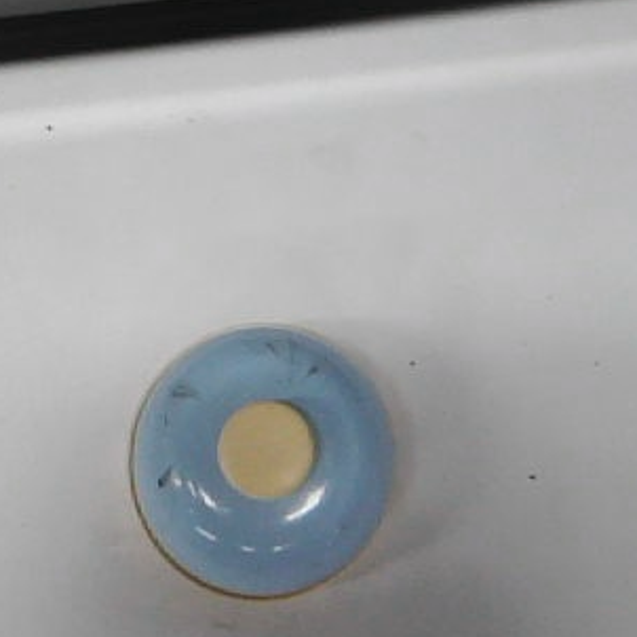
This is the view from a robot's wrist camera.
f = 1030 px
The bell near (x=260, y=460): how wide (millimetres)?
58 millimetres.
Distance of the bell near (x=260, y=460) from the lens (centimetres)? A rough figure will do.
22 centimetres.
